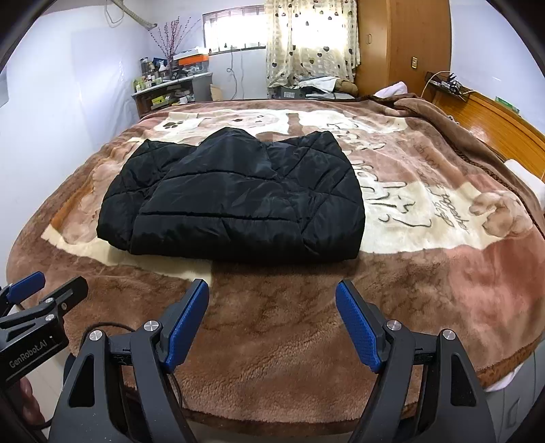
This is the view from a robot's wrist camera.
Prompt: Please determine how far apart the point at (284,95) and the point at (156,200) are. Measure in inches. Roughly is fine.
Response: Around 68 in, point to point.

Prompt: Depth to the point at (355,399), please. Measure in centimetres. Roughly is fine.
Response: The point at (355,399) sits about 18 cm away.

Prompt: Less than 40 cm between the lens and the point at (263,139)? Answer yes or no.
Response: no

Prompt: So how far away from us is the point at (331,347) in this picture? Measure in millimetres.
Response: About 228 mm.

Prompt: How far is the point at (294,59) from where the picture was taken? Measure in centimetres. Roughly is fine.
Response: Its depth is about 150 cm.

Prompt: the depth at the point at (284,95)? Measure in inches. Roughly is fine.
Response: It's roughly 63 in from the lens.

